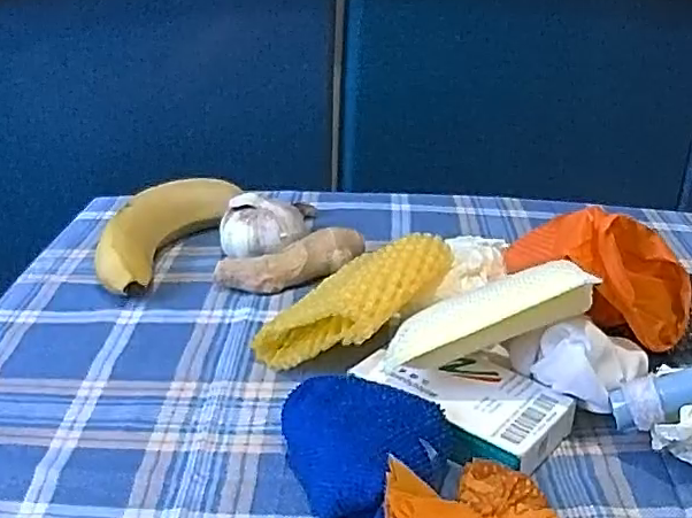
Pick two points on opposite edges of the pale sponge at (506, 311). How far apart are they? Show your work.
Actual span ≈ 8.8 cm
Endpoints: (390, 347), (595, 284)
Span in pixels = √((595 − 390)² + (347 − 284)²) = 214 px
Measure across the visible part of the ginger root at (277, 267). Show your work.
Actual span ≈ 9.0 cm
Endpoints: (222, 285), (364, 241)
Span in pixels = √((364 − 222)² + (285 − 241)²) = 149 px
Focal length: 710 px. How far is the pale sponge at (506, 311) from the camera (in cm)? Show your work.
Distance = focal length × actual span / span in pixels = 710 × 8.8 / 214 = 29.2 cm
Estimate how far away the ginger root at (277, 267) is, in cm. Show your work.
Distance = focal length × actual span / span in pixels = 710 × 9.0 / 149 = 42.9 cm
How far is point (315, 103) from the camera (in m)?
0.627
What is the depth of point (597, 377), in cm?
29.6
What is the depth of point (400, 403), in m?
0.279
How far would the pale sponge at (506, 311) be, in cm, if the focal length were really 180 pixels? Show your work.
Distance = focal length × actual span / span in pixels = 180 × 8.8 / 214 = 7.4 cm
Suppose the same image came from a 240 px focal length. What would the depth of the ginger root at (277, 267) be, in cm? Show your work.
Distance = focal length × actual span / span in pixels = 240 × 9.0 / 149 = 14.5 cm
